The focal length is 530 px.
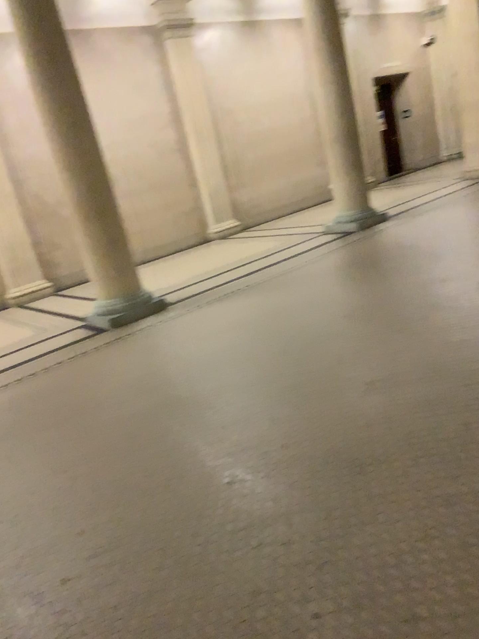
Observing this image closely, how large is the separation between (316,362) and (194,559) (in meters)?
1.82

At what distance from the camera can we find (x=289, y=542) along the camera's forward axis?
2.03m

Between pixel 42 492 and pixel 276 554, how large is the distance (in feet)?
4.68

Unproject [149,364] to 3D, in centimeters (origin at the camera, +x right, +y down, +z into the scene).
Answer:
(-74, 37, 440)

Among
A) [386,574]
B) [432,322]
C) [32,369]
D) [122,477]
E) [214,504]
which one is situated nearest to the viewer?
[386,574]

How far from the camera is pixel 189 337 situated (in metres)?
4.83

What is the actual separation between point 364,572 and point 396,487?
467 mm

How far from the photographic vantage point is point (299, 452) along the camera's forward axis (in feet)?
8.56

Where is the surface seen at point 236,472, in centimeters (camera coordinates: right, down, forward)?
(-1, 73, 256)

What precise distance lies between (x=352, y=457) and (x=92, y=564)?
1.21 metres

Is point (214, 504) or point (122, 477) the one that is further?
point (122, 477)

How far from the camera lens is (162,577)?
6.59 feet

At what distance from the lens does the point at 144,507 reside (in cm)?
246

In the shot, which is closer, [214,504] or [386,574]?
[386,574]

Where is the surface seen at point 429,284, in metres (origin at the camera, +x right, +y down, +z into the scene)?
(1.63, -0.30, 4.58)

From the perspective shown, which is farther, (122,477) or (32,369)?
(32,369)

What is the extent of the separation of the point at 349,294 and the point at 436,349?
1572mm

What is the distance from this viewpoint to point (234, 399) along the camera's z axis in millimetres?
3372

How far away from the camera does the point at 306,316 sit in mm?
4552

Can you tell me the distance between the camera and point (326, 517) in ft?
6.95

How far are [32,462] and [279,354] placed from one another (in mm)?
1796

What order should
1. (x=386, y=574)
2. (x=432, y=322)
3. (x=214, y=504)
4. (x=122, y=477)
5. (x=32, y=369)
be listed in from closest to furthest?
(x=386, y=574), (x=214, y=504), (x=122, y=477), (x=432, y=322), (x=32, y=369)

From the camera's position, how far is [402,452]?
2408mm
